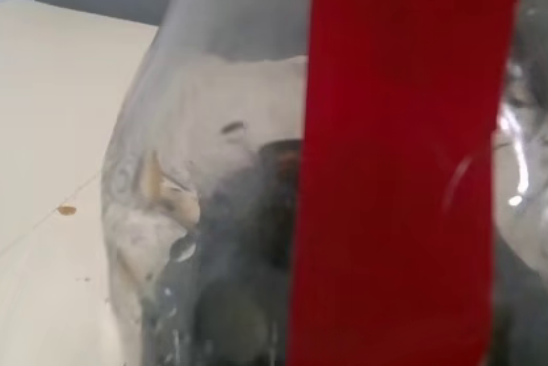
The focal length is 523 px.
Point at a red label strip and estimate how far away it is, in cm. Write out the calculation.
Pixel: (410, 144)
Opposite edges: (303, 149), (490, 161)
Size in pixels = sqrt((490 - 303)^2 + (161 - 149)^2) = 187 px
Physical size ≈ 3.1 cm
Depth = focal length * physical size / size in pixels = 523 * 3.1 / 187 = 8.7 cm
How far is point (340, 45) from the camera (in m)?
0.095
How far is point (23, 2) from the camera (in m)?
0.783
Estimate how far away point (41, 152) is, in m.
0.427
